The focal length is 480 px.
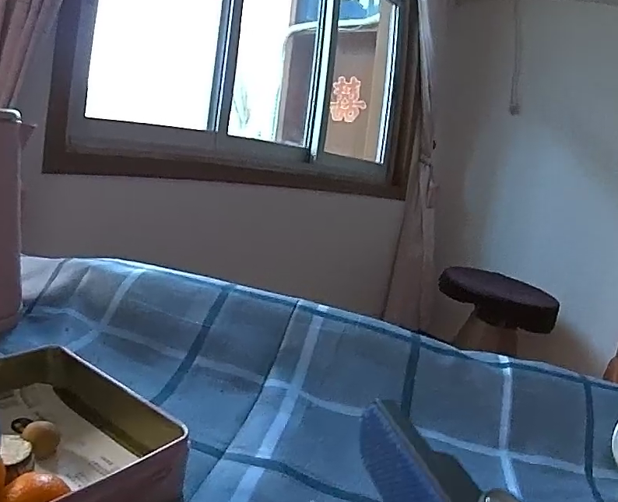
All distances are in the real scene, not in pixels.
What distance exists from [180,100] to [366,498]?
1.439 meters

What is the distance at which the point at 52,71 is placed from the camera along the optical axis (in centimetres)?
102.5

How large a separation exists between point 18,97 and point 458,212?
231.7 centimetres

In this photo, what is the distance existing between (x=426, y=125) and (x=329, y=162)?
2.248ft

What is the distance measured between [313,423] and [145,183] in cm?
113.4

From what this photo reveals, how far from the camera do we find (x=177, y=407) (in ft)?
1.202

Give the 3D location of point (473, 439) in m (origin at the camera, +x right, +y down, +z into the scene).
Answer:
(0.160, 0.164, 0.395)

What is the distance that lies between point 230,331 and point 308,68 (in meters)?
1.716

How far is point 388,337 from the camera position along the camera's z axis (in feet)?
1.555

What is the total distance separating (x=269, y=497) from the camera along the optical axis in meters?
0.279

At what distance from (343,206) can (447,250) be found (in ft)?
2.888

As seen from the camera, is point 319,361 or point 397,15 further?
point 397,15

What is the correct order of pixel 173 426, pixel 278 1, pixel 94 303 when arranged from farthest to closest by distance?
pixel 278 1
pixel 94 303
pixel 173 426

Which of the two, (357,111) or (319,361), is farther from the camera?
(357,111)

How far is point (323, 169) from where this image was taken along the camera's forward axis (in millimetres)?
2052

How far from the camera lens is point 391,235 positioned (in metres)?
2.576

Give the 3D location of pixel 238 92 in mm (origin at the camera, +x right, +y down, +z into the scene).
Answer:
(-238, -585, 1678)

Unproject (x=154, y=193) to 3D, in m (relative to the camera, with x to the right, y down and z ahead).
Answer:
(-0.460, -0.177, 1.375)

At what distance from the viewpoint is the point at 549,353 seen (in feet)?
7.679

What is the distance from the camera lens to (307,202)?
1960 millimetres

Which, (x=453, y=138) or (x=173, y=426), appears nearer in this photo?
(x=173, y=426)

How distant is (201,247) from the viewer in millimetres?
1574

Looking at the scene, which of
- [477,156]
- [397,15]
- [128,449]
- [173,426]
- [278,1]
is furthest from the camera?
[477,156]
